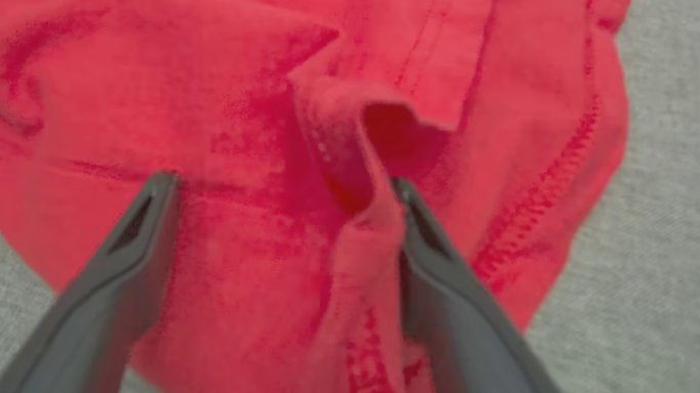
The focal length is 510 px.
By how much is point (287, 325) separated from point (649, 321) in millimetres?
77

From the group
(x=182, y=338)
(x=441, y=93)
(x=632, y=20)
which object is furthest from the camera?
(x=632, y=20)

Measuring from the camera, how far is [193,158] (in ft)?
0.383

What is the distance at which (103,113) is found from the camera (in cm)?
12.2

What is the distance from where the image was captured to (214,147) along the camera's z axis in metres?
0.116

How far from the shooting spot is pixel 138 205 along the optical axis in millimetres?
90

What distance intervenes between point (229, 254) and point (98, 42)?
0.069m

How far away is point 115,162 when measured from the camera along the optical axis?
12.0 centimetres

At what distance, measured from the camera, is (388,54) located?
0.452ft

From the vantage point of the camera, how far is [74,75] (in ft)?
0.407

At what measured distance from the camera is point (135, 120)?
12.1cm

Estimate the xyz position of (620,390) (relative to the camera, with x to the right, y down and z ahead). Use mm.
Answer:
(53, 38, 108)

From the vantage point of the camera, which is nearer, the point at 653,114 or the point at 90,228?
the point at 90,228

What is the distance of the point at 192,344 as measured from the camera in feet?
0.349

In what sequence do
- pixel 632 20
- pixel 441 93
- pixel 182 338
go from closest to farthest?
pixel 182 338, pixel 441 93, pixel 632 20

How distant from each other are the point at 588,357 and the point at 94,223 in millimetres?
115

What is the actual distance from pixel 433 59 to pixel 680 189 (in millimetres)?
68

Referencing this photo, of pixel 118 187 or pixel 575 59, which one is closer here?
pixel 118 187

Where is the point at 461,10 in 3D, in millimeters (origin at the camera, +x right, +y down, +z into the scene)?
(33, -55, 149)

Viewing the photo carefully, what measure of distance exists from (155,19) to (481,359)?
10.9 centimetres

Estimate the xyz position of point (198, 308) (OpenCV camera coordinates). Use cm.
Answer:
(-3.3, 2.4, 10.8)

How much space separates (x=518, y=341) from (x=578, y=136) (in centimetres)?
7.7

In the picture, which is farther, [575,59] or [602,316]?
[575,59]
